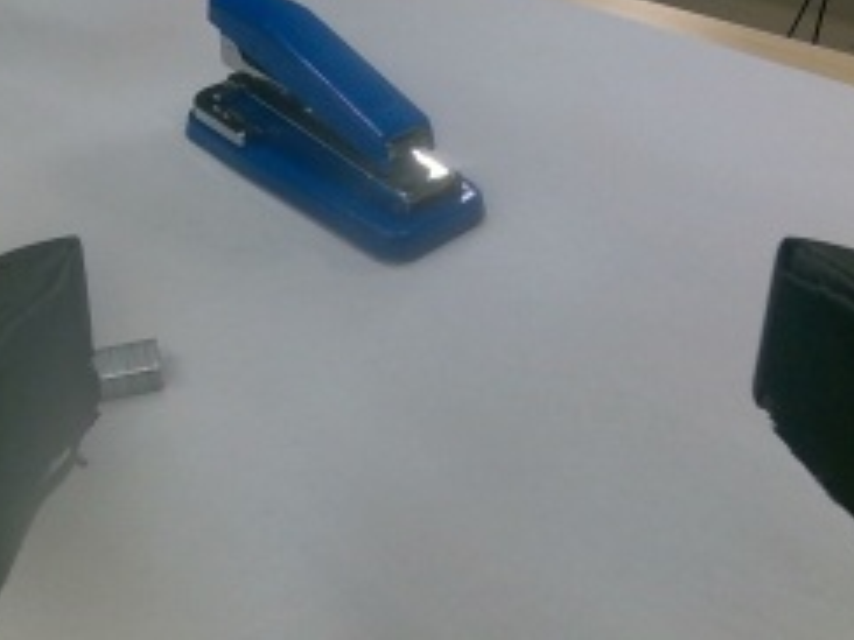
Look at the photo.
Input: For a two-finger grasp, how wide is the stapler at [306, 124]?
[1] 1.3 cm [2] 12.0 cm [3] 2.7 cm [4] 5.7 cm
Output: 4
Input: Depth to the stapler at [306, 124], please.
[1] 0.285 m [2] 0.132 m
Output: 1
